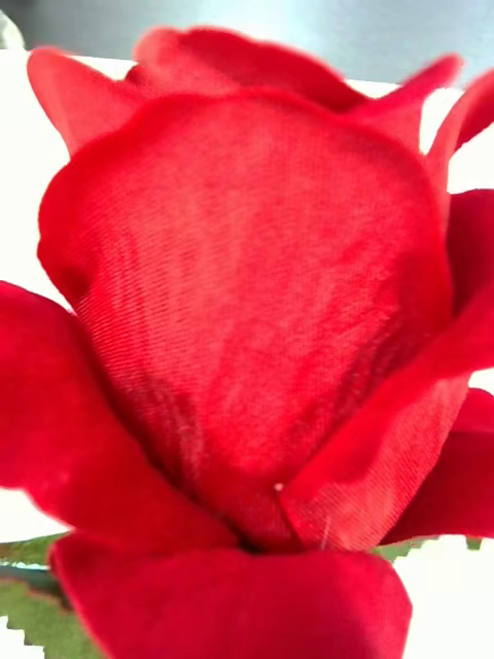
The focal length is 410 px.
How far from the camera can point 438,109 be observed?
0.892 ft

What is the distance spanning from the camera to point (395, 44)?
28.7 cm

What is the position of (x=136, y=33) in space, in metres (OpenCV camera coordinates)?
(-0.082, -0.231, 0.310)

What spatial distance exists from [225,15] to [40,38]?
0.149 meters

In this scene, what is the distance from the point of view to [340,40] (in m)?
0.292

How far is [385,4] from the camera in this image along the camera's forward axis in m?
0.290

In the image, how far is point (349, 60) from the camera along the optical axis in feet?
0.950

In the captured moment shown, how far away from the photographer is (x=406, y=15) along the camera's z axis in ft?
0.942

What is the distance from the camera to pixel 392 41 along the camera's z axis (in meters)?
0.288

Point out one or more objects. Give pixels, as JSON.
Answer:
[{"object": "red flowers", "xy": [248, 310]}]

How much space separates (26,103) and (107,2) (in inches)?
4.05

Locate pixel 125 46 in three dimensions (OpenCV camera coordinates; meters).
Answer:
(-0.090, -0.220, 0.310)

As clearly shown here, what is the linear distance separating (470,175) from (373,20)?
139 millimetres

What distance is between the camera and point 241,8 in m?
0.303

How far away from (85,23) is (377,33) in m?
0.225
